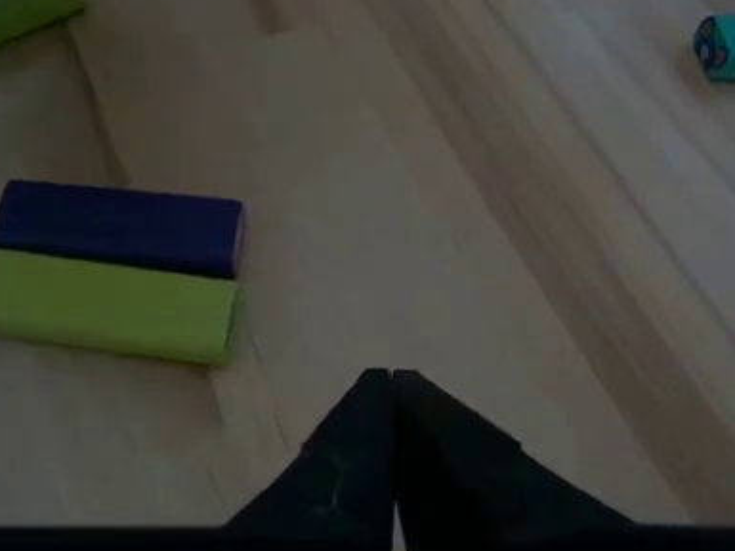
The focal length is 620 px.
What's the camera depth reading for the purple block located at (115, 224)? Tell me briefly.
7.4 in from the camera.
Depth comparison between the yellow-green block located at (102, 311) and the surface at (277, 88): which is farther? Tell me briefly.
the surface at (277, 88)
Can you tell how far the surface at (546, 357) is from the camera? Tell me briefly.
7.7 in.
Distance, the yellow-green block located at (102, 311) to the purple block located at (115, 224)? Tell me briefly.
Estimated: 1.1 in.
